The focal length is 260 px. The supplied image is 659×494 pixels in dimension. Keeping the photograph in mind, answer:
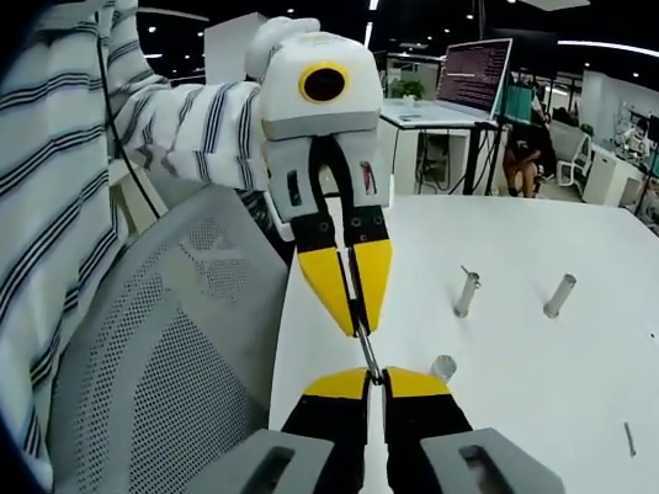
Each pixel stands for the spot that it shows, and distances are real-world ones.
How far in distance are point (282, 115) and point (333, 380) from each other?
5.52 inches

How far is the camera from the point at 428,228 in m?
0.44

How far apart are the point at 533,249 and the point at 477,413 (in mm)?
338

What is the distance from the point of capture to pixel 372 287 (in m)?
0.13

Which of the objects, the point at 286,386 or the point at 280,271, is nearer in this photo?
the point at 286,386

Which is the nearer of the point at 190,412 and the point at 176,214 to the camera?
the point at 190,412

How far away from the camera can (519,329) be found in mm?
246

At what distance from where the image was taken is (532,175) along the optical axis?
1.68 meters

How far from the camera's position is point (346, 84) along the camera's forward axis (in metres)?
0.12

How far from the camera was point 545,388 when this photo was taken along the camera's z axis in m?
0.17

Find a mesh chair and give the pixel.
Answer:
(174, 359)

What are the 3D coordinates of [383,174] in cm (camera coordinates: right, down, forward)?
(3.2, -4.4, 15.2)

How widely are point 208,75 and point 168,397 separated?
13.358 ft

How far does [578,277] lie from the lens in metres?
0.29

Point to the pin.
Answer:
(368, 352)

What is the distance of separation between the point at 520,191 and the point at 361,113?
242.0 cm

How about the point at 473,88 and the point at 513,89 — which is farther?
the point at 513,89

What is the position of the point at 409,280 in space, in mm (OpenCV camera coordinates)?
(109, 46, 343)

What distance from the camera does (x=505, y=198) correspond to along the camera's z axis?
0.53m
